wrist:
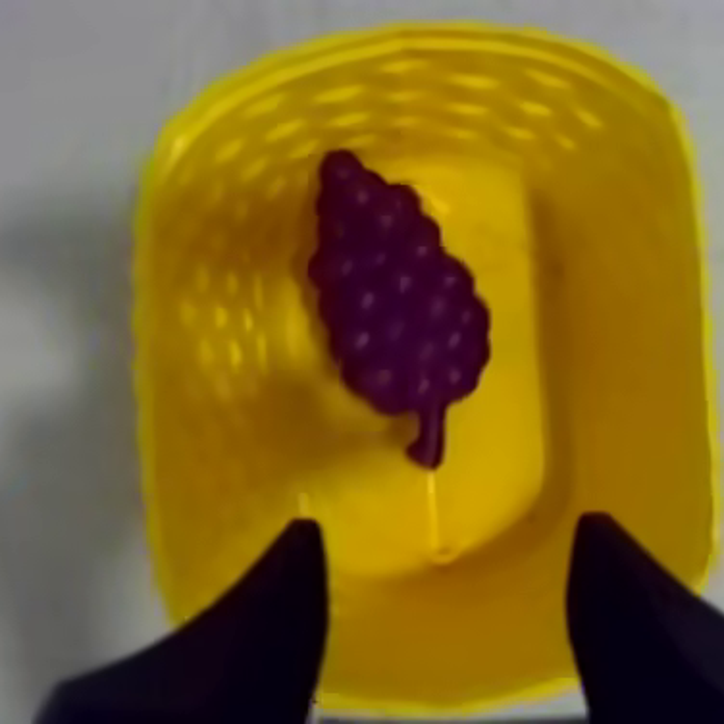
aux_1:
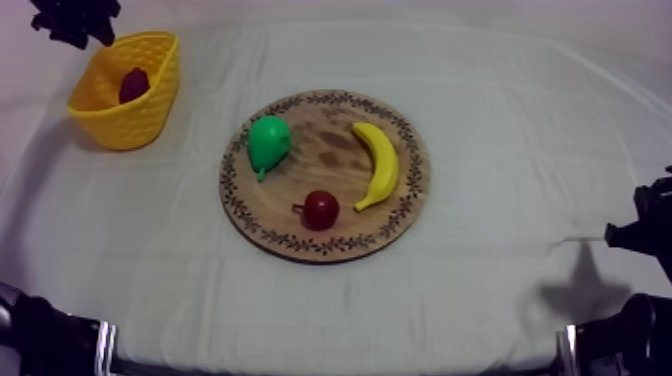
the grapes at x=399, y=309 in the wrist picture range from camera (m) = 0.29
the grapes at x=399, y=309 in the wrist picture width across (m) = 0.06
